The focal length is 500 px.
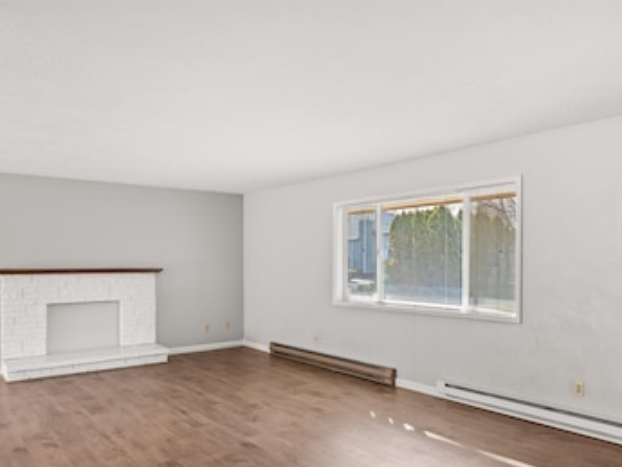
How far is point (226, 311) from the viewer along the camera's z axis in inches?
304

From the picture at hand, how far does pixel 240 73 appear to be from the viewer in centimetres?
285

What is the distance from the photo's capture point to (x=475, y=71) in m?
2.77

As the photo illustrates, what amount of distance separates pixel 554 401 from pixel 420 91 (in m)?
2.67

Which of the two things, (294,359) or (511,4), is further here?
(294,359)

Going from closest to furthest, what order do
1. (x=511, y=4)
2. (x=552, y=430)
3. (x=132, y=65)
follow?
(x=511, y=4), (x=132, y=65), (x=552, y=430)

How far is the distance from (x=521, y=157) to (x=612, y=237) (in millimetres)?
997

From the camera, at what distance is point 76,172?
603 centimetres

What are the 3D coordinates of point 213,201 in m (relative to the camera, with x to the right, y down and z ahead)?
(-1.45, -0.47, 7.68)

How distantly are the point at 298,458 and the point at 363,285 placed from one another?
2.95 metres

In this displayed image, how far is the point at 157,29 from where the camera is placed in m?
2.34

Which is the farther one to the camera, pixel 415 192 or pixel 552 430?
pixel 415 192

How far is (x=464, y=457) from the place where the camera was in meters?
3.27

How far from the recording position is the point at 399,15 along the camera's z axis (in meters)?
2.15

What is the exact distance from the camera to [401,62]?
265 centimetres

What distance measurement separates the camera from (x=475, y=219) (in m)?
4.74

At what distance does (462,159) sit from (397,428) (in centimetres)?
250

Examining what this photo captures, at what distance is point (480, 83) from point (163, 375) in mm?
4672

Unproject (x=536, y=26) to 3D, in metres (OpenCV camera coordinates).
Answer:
(1.00, -0.91, 2.23)

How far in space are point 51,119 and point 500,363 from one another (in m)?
4.10

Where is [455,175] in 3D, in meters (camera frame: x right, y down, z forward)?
(1.39, -0.54, 4.76)

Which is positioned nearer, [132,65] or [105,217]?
[132,65]

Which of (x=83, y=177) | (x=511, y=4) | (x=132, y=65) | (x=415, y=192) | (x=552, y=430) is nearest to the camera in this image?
(x=511, y=4)
